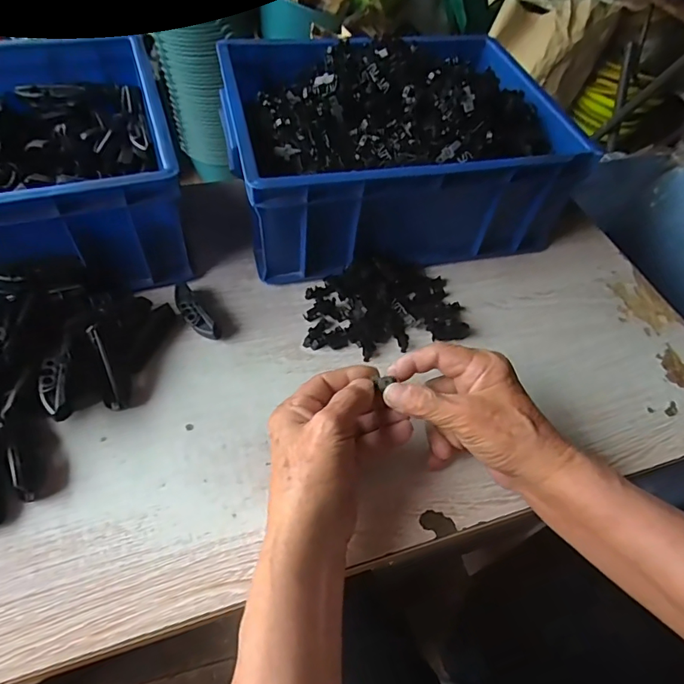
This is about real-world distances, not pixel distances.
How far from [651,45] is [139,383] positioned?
1.753m

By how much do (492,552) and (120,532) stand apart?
911 millimetres

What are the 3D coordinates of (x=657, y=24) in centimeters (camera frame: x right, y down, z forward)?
(91.1, -91.6, 136.2)

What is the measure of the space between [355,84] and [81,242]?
0.306 meters

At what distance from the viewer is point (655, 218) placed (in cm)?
83.1

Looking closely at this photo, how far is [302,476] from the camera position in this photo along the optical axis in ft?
0.949

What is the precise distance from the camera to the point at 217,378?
41.9cm

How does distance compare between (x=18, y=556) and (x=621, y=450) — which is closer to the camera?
(x=18, y=556)

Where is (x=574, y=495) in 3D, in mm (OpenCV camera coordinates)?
(151, 100, 307)

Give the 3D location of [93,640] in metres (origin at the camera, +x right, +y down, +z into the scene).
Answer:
(-0.158, 0.190, 0.300)

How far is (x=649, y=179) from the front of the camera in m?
0.811

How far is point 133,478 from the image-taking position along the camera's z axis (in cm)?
36.1

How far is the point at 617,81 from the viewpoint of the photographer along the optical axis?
1472 mm

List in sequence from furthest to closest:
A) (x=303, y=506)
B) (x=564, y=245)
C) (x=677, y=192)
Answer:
(x=677, y=192)
(x=564, y=245)
(x=303, y=506)

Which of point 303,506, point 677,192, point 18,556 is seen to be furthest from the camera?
point 677,192

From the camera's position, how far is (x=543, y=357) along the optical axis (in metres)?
0.465

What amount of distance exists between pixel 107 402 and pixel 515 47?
61.42 inches

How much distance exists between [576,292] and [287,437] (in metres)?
0.370

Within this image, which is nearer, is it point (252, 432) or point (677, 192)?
point (252, 432)

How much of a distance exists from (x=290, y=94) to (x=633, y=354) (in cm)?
43.9

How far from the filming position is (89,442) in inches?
14.72

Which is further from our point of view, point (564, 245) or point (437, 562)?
point (437, 562)

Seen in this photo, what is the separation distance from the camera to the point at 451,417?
12.96 inches
